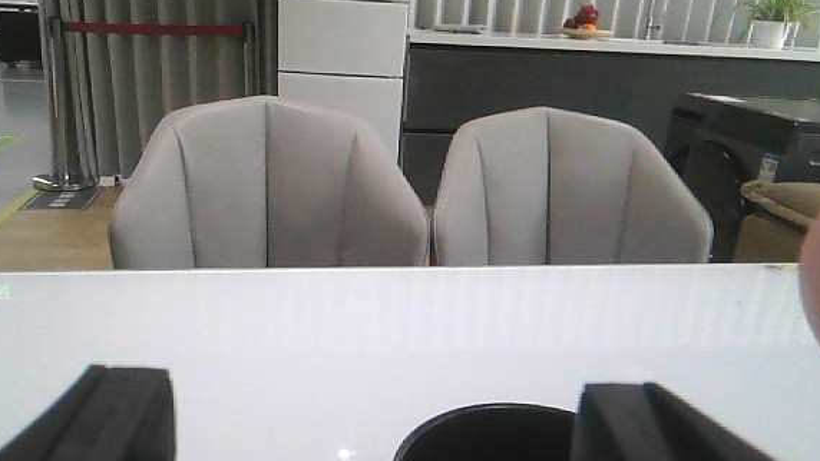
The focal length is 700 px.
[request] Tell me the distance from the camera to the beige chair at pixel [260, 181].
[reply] about 117.3 centimeters
